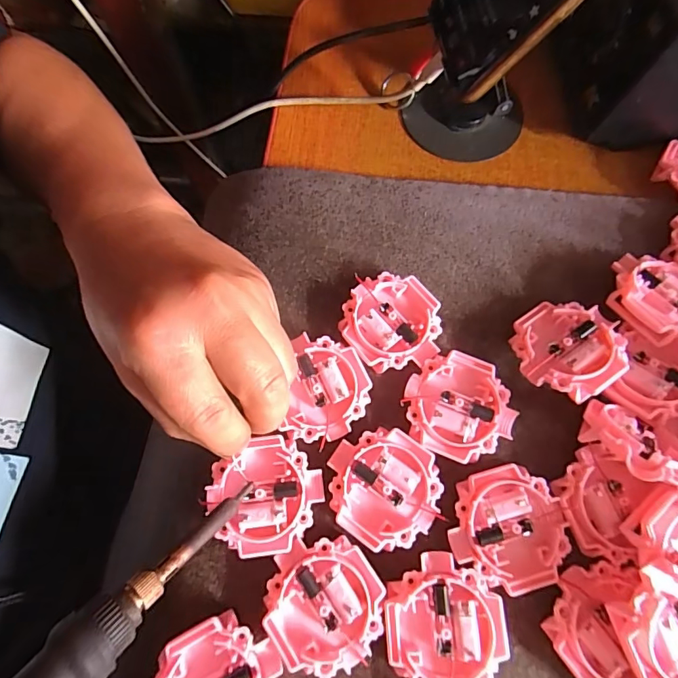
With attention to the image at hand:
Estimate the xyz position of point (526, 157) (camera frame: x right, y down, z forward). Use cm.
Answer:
(12.6, -12.4, 29.8)

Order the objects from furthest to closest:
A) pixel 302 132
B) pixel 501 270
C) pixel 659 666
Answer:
1. pixel 302 132
2. pixel 501 270
3. pixel 659 666

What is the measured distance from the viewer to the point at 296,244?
271mm

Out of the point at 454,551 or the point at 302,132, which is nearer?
the point at 454,551

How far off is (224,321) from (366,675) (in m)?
0.174

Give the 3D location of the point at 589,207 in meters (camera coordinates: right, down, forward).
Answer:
(0.158, -0.085, 0.283)

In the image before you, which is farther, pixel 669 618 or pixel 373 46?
pixel 373 46

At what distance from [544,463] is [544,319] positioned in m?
0.076

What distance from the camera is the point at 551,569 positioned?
0.722 feet

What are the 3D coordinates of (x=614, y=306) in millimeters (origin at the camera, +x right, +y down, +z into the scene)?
(153, -20, 253)

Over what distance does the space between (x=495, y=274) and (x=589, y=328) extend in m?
0.059

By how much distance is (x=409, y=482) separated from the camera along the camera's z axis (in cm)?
22.7

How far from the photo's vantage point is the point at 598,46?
0.868 feet

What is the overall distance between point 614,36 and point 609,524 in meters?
0.268

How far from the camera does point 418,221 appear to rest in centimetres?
27.8

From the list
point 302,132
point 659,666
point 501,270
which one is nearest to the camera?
point 659,666

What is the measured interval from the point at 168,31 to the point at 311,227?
294mm

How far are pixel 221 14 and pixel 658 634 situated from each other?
0.535 meters

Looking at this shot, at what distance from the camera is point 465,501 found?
9.00 inches

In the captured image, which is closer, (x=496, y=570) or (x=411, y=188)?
(x=496, y=570)

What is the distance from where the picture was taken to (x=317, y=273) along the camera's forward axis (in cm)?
26.7

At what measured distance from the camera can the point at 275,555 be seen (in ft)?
0.725

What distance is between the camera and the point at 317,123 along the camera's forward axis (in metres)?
0.304
